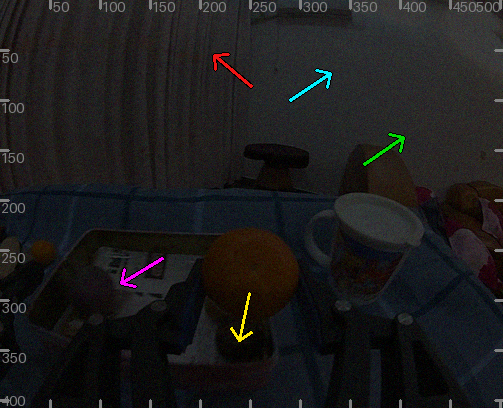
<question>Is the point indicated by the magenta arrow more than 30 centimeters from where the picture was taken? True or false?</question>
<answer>False</answer>
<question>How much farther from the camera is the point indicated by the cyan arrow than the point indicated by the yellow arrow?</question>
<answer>176.8 centimeters</answer>
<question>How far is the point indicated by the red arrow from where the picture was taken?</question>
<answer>164.8 centimeters</answer>
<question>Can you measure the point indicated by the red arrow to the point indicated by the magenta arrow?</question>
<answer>205.9 centimeters</answer>
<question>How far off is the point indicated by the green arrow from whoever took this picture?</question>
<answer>180.1 centimeters</answer>
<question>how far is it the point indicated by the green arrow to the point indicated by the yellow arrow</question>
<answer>243.0 centimeters</answer>
